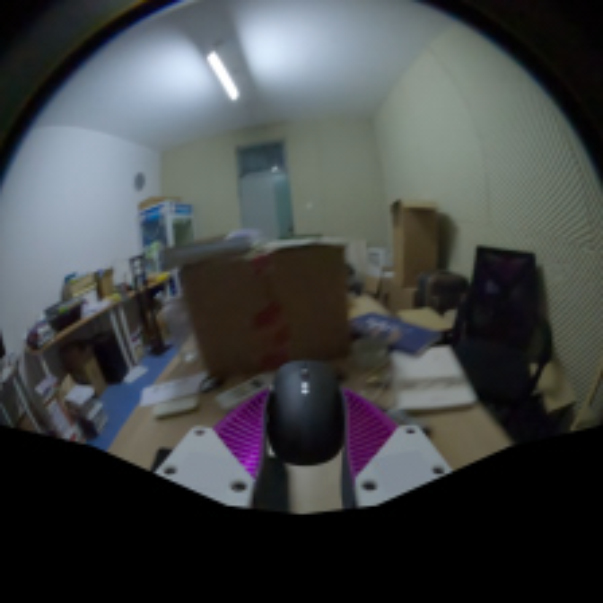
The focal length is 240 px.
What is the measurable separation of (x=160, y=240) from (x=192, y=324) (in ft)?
10.644

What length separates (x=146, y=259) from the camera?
2846mm

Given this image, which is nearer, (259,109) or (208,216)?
(259,109)

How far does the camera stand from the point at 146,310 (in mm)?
2298

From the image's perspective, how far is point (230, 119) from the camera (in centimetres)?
275.6

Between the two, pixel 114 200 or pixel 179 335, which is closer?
pixel 179 335

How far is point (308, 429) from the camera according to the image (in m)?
0.119

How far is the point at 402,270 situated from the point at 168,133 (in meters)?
3.961

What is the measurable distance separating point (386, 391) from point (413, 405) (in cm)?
8.2

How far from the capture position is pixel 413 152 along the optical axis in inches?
83.67

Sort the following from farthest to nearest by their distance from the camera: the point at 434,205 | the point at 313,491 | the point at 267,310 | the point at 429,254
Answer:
1. the point at 429,254
2. the point at 434,205
3. the point at 267,310
4. the point at 313,491

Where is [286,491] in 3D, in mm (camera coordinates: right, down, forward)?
(-22, 278, 257)

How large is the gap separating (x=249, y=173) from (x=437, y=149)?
9.455 feet

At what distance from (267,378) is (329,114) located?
407.5cm

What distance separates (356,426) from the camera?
10.6 cm

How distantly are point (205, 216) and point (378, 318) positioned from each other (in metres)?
3.695

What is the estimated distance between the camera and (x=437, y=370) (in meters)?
0.476

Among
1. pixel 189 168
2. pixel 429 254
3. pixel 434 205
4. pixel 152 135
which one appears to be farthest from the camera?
pixel 189 168

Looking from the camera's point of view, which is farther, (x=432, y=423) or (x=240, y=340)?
(x=240, y=340)

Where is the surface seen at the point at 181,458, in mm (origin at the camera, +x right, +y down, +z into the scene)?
(-51, 67, 72)

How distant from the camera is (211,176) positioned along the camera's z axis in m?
3.403

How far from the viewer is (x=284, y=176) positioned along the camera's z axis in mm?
3425

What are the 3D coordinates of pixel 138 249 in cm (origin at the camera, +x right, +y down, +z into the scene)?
(-254.3, -80.8, 295.1)
